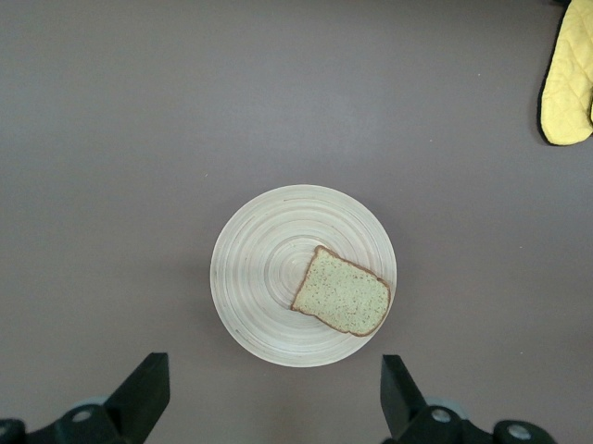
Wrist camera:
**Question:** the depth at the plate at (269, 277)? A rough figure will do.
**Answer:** Roughly 60 cm.

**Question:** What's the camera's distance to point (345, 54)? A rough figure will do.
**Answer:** Approximately 57 cm.

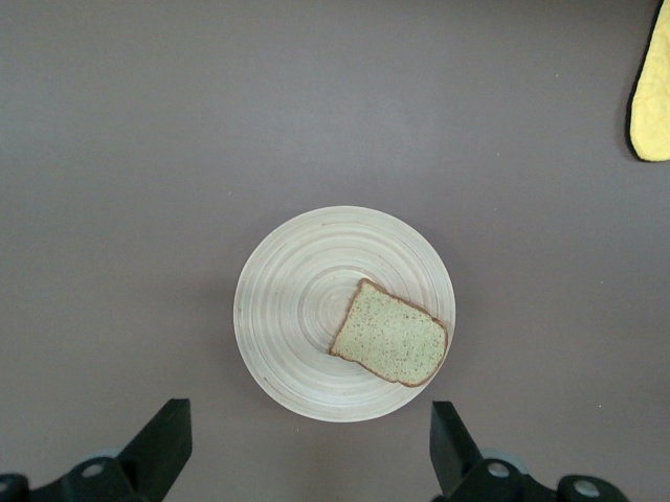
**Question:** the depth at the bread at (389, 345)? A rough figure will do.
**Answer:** Roughly 55 cm.

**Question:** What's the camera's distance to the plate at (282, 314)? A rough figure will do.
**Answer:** Approximately 56 cm.

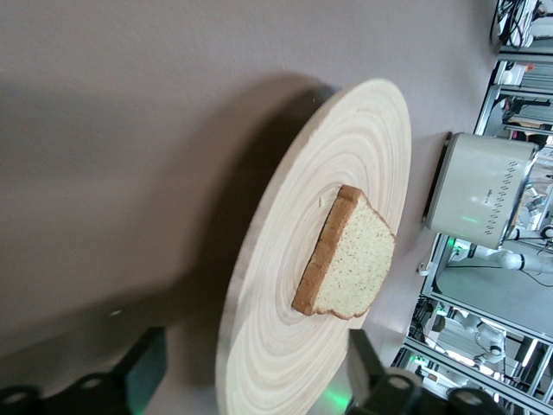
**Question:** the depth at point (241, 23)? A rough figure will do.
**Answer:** Roughly 17 cm.

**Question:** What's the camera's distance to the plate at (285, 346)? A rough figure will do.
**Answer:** Approximately 29 cm.

